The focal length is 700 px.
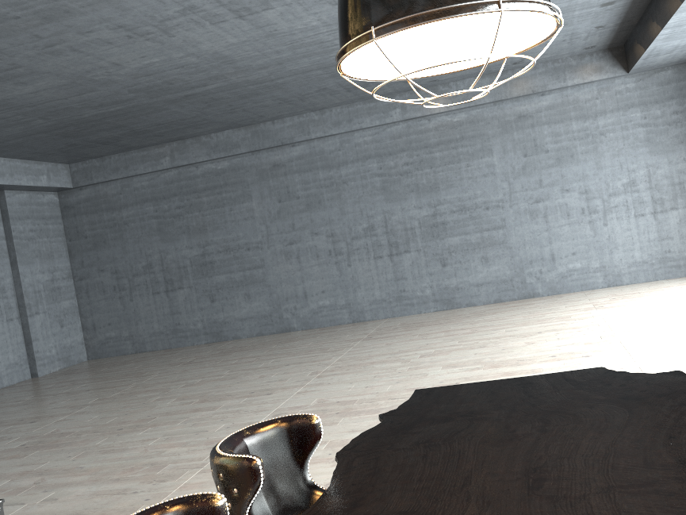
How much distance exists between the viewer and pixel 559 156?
1313 cm

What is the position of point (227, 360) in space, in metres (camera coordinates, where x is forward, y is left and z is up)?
(12.12, 1.98, -1.77)

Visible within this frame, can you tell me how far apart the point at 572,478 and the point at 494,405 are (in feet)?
2.99

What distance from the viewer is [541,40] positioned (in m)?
1.99

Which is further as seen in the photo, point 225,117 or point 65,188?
point 65,188

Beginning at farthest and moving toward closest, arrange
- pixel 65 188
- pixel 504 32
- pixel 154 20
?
pixel 65 188 > pixel 154 20 > pixel 504 32

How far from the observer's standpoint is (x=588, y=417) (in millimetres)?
2526

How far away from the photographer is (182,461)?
6302 mm

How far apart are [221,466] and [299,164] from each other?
40.9 feet

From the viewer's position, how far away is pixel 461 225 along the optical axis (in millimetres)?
13665

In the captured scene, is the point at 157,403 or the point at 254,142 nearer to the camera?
the point at 157,403

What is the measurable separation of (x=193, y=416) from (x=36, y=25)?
446cm

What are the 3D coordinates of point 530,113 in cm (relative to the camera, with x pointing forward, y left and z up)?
(1321, -354, 271)

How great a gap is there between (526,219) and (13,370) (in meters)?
10.4

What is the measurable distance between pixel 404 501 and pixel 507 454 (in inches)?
17.4

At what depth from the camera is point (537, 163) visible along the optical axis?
1324 cm

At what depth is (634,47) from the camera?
1166cm

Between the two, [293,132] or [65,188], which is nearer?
[293,132]

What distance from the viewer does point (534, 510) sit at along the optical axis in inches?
72.0

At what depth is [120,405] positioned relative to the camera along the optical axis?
963 cm

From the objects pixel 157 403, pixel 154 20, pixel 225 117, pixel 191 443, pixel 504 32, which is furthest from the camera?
pixel 225 117

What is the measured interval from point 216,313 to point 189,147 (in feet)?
11.6

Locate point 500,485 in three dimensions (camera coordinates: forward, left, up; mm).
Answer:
(2043, -459, -665)
